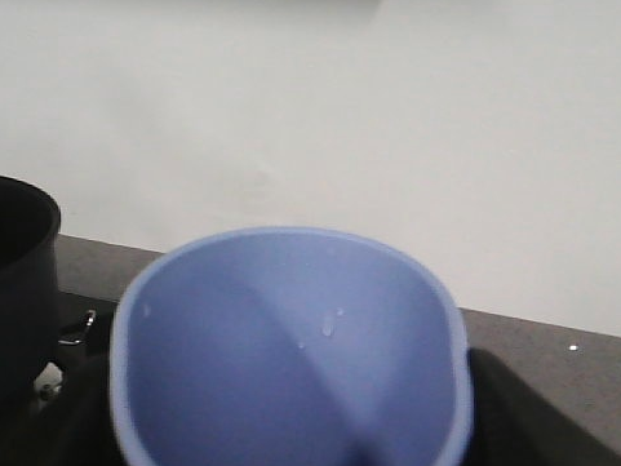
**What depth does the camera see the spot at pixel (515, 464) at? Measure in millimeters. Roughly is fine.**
88

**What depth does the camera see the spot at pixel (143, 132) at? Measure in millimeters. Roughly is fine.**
586

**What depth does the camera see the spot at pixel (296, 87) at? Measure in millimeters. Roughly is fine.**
533

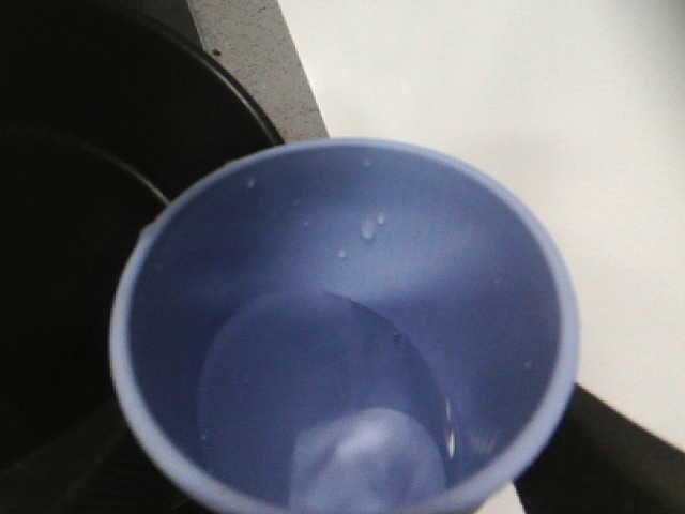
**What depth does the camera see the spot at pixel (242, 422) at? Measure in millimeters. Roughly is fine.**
139

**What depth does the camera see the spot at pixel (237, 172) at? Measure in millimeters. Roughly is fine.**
123

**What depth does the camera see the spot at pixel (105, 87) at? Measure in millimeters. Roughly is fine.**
221

